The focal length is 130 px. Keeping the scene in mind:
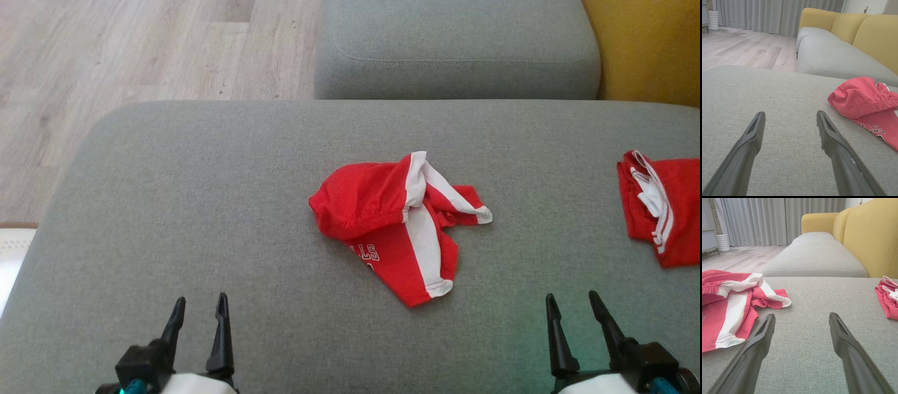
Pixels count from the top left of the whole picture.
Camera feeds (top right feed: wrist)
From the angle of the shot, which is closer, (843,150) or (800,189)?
(843,150)

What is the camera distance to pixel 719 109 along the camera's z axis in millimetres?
253

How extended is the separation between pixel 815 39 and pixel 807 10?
70.61 inches

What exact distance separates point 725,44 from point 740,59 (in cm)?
74.1

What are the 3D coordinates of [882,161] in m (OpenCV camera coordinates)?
(0.135, 0.105, 0.219)

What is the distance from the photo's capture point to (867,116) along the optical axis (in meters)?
0.284

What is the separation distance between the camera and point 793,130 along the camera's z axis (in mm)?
239

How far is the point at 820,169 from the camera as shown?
19.2 cm

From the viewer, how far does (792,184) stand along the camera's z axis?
0.560 feet

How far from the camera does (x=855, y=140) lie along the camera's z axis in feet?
0.800

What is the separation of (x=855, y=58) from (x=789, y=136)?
0.817 metres

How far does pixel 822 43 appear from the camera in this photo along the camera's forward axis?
116.1cm

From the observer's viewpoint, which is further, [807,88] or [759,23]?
[759,23]

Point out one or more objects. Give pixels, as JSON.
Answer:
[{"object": "garment", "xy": [877, 114]}]

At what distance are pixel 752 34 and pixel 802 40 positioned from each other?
2.042 meters

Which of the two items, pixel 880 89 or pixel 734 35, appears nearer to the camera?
pixel 880 89

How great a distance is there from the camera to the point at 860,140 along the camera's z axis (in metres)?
0.247

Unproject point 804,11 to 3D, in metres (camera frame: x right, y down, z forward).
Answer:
(0.080, -1.702, 2.682)
